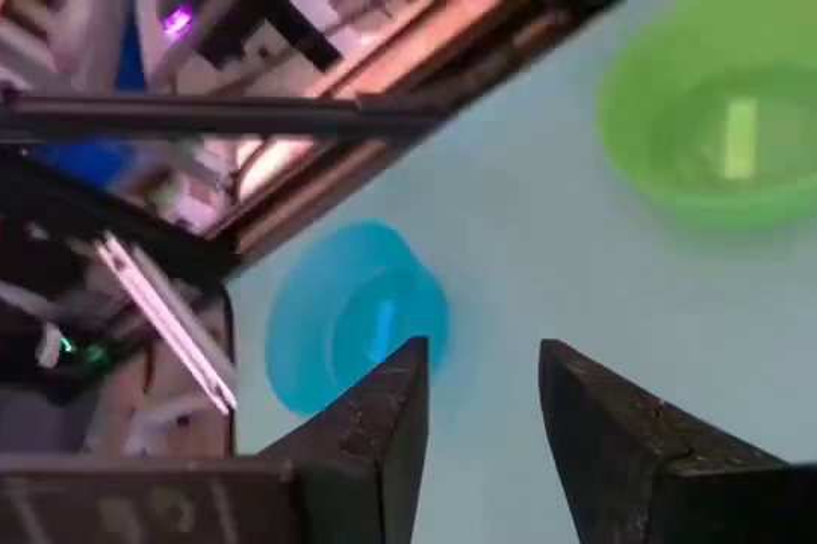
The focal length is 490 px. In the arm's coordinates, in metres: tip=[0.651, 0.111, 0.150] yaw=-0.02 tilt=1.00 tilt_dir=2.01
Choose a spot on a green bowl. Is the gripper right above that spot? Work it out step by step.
Green bowl: at (745, 112)
Going straight down, the gripper lands at: (648, 443)
Error right in the picture ≈ 0.079 m
Error up in the picture ≈ 0.152 m
Picture right, in the arm's axes = (cos(yaw), sin(yaw)) = (cos(-0.02), sin(-0.02)) = (1.000, -0.020)
Picture up, in the arm's axes = (-sin(yaw), cos(yaw)) = (0.020, 1.000)
Move = error right × picture right + error up × picture up = 0.079 × (1.000, -0.020) + 0.152 × (0.020, 1.000) = (0.082, 0.150) m
New position = tip + move = (0.651, 0.111) + (0.082, 0.150) = (0.733, 0.261) m
Length of the move = √(0.082² + 0.150²) = 0.171 m
Lined up (within 0.02 m)? 0.171 ≥ 0.02, so no
